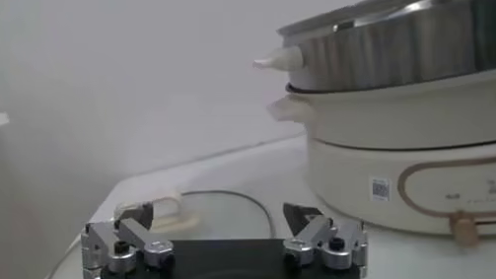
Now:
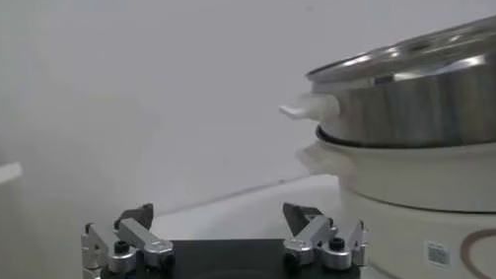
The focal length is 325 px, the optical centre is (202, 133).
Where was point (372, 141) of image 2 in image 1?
[329, 87]
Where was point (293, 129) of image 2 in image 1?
[274, 92]
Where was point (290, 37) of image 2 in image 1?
[274, 1]
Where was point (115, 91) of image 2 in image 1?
[102, 50]
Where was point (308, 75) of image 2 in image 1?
[279, 30]
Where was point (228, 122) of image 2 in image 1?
[211, 84]
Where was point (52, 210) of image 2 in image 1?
[41, 166]
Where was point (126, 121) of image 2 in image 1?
[112, 80]
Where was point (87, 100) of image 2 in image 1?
[74, 58]
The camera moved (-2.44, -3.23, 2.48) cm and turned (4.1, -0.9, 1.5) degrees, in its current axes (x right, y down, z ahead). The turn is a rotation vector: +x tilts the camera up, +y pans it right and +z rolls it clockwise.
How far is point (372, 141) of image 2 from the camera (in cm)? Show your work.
Same point in image 1: (329, 87)
Lens distortion: small
Corrected for the turn = (329, 87) rotated by (-4.1, 0.9, -1.5) degrees = (333, 107)
Parallax in x = 333 - 372 = -39 px
Pixels from centre = 333 - 202 = 131 px
Depth = (focal length * move right - pixels from centre * move ahead) / parallax = (325 * (-2.44) - 131 * 2.48) / (-39) = (-793 - 324.88) / (-39) = -1117.88 / (-39) = 28.7 cm
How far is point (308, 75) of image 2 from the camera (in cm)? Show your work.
Same point in image 1: (279, 30)
Lens distortion: small
Corrected for the turn = (279, 30) rotated by (-4.1, 0.9, -1.5) degrees = (280, 53)
Parallax in x = 280 - 308 = -28 px
Pixels from centre = 280 - 202 = 78 px
Depth = (focal length * move right - pixels from centre * move ahead) / parallax = (325 * (-2.44) - 78 * 2.48) / (-28) = (-793 - 193.44) / (-28) = -986.44 / (-28) = 35.2 cm
